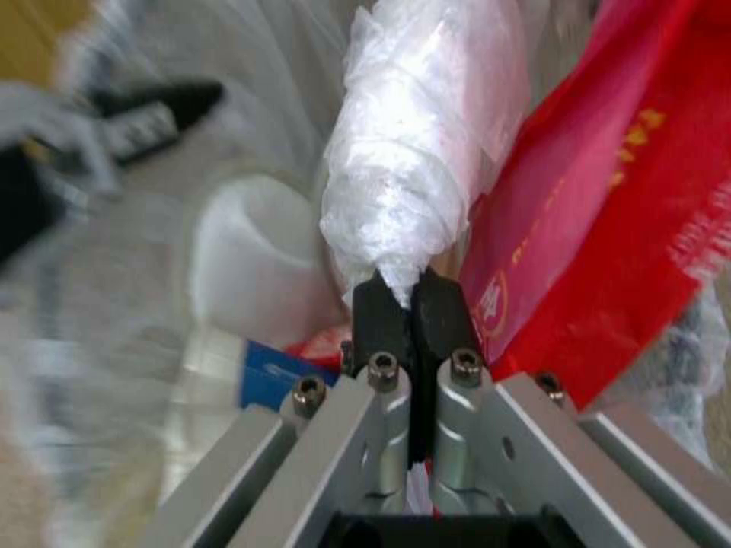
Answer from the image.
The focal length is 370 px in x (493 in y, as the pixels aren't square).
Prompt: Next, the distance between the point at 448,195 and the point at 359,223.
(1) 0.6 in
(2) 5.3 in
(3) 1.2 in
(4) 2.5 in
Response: 3

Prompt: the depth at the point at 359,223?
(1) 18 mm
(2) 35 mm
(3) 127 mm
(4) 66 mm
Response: 3

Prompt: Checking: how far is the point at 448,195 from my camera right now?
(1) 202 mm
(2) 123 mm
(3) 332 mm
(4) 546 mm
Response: 2

